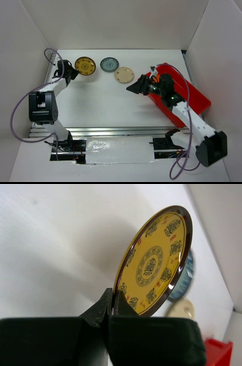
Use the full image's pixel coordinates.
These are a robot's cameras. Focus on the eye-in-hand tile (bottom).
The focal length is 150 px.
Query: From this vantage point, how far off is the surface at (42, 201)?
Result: 0.186 m
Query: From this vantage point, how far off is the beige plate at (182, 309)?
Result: 0.441 m
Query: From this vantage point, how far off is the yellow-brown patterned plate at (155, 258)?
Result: 0.194 m
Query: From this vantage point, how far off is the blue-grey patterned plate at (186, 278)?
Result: 0.415 m
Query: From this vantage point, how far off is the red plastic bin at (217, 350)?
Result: 0.525 m
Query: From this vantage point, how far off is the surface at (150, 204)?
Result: 0.308 m
